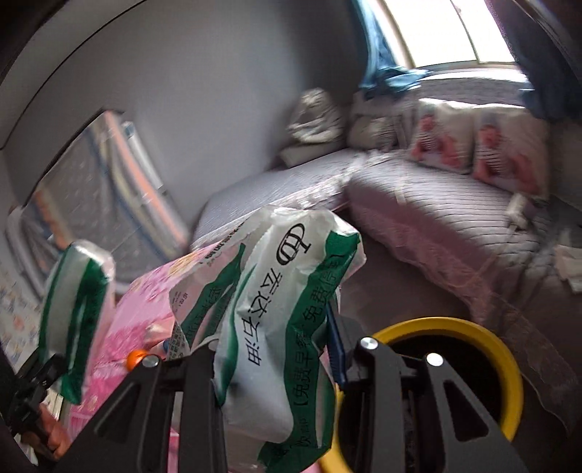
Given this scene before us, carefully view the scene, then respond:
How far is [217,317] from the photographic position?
102mm

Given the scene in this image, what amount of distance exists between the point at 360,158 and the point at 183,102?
1579 millimetres

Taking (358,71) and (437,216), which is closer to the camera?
(437,216)

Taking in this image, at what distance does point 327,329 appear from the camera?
94mm

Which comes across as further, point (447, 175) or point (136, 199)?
point (136, 199)

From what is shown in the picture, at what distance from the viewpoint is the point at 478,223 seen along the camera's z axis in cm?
48.9

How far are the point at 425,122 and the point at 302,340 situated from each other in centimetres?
126.8

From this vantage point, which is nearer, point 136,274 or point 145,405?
point 145,405

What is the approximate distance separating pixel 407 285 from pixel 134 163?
1.903 meters

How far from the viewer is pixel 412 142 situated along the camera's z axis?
1011mm

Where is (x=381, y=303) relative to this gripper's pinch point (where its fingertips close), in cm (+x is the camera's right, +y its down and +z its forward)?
(40.3, 21.9, 81.0)

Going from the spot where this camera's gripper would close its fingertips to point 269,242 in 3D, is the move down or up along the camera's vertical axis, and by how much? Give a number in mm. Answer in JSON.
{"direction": "up", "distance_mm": 39}

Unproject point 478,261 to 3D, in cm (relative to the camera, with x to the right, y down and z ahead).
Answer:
(50.7, 3.8, 45.1)

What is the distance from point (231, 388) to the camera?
6.9 cm

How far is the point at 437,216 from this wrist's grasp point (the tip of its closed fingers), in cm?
67.8

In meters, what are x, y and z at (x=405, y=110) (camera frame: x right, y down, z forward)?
(0.755, -0.917, 1.148)

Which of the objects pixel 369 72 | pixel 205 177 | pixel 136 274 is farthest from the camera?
pixel 205 177

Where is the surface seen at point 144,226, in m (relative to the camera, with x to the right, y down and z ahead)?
(-1.109, -0.157, 1.419)

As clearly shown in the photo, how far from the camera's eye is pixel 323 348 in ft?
0.298

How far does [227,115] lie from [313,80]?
34.59 inches

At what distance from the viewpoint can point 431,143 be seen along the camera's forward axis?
858mm

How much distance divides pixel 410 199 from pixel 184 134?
1863 mm

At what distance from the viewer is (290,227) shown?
109 mm

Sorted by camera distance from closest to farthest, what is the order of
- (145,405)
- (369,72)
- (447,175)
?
(145,405) → (447,175) → (369,72)

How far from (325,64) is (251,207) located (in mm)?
1685

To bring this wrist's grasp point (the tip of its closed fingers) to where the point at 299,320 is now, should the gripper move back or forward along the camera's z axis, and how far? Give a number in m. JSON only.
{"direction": "back", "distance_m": 0.036}

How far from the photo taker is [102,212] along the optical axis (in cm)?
125.6
